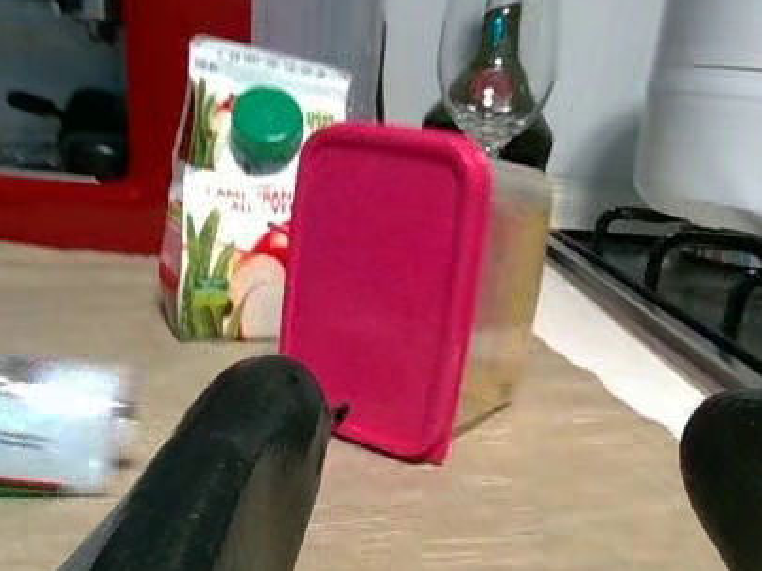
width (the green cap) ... 0.027 m.
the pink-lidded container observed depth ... 0.212 m.
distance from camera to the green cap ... 0.292 m.
